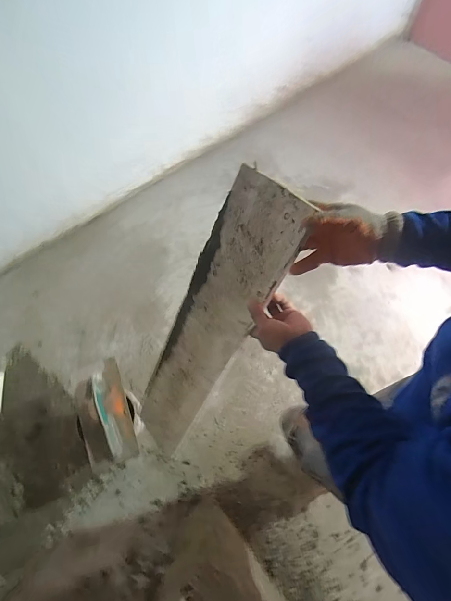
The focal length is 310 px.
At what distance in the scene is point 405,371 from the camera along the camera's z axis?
122.5cm

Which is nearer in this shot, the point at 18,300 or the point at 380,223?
the point at 380,223

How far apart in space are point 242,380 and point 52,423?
0.744 meters

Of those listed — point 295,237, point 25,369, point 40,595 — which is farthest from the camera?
point 25,369

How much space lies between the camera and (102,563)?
1.007 metres

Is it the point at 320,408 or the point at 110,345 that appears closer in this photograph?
the point at 320,408

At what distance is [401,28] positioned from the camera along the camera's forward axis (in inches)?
75.76

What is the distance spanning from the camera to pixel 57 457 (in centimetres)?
112.7

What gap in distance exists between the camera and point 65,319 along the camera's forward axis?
1317 millimetres

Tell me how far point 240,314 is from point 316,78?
1.841 meters

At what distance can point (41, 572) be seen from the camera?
3.236 feet

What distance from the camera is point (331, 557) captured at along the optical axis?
100.5 centimetres

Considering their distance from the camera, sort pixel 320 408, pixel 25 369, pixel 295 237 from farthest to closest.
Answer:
pixel 25 369, pixel 295 237, pixel 320 408

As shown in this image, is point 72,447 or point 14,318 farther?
point 14,318

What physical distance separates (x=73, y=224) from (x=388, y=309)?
1507 millimetres

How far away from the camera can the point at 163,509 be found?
103.7cm

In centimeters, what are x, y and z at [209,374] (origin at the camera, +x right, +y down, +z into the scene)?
(-3.2, 14.6, 60.8)

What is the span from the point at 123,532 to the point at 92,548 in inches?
4.15

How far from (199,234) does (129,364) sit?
2.205 feet

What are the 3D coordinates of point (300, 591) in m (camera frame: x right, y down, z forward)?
(0.235, 0.915, 0.967)

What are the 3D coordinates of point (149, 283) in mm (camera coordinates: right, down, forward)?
(-346, -78, 1404)

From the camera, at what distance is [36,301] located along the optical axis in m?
1.342

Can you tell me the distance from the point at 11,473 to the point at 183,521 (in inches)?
24.54
